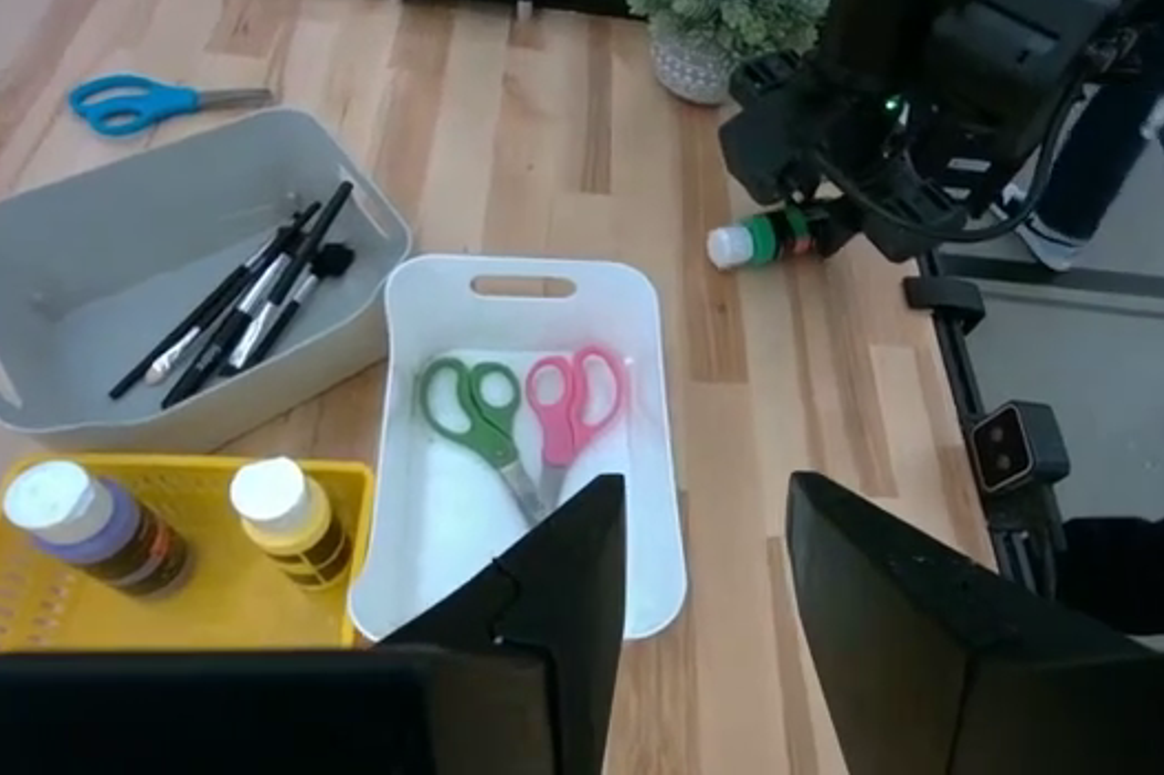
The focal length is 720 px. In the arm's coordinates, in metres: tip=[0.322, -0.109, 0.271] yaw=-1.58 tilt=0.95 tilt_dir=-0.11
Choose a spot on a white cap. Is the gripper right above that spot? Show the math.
White cap: at (286, 517)
Going straight down, the gripper lands at: (591, 750)
Offset right in the picture ≈ -0.130 m
Offset up in the picture ≈ 0.066 m
Picture right, in the arm's axes = (cos(yaw), sin(yaw)) = (cos(-1.58), sin(-1.58)) = (-0.009, -1.000)
Picture up, in the arm's axes = (-sin(yaw), cos(yaw)) = (1.000, -0.009)
Move = offset right × picture right + offset up × picture up = -0.130 × (-0.009, -1.000) + 0.066 × (1.000, -0.009) = (0.067, 0.129) m
Target = tip + move = (0.322, -0.109) + (0.067, 0.129) = (0.389, 0.020) m
Distance to move = √(0.067² + 0.129²) = 0.145 m
Lined up (within 0.02 m)? 0.145 ≥ 0.02, so no
